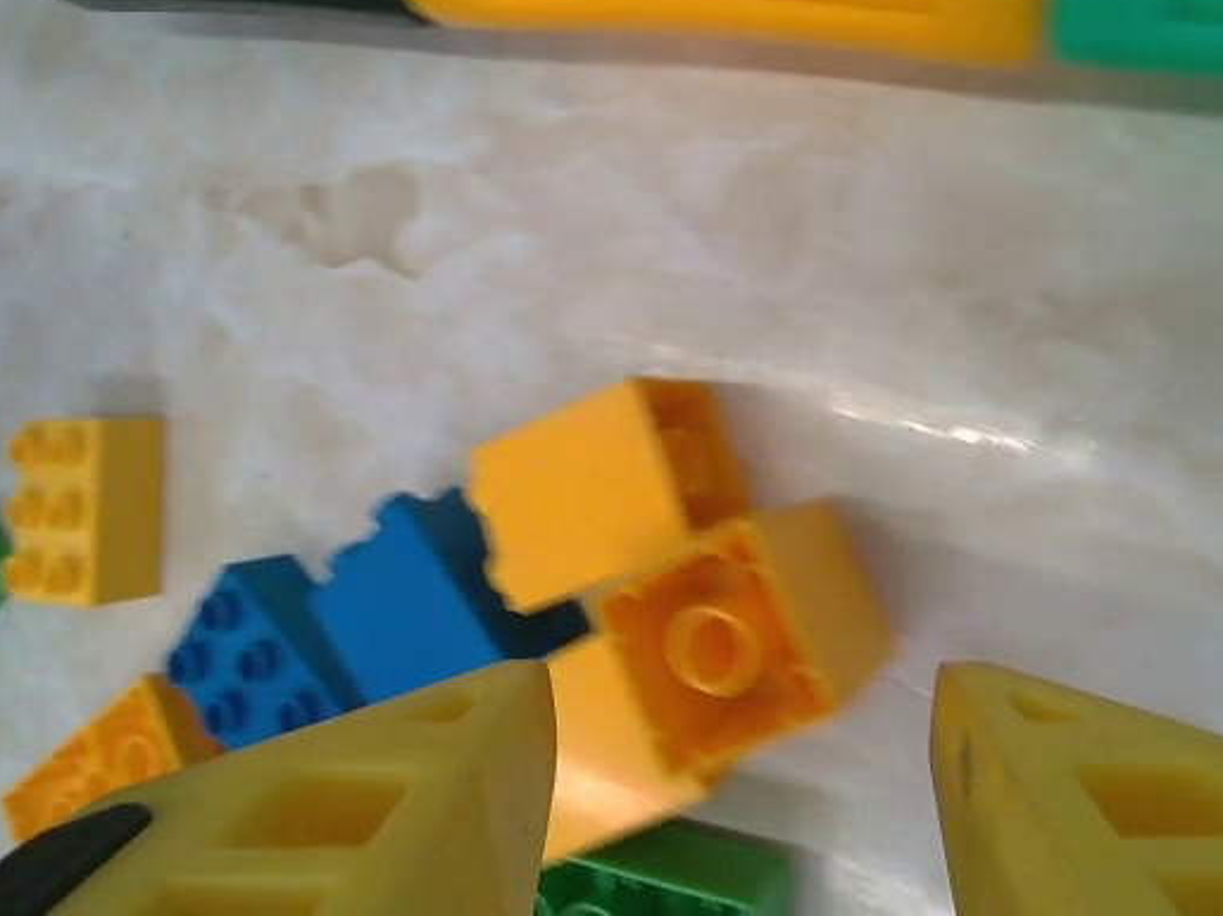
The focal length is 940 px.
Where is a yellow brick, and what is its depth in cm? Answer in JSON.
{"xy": [84, 510], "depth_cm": 23.6}
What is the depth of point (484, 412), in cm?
21.3
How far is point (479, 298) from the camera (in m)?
0.21
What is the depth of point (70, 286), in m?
0.27
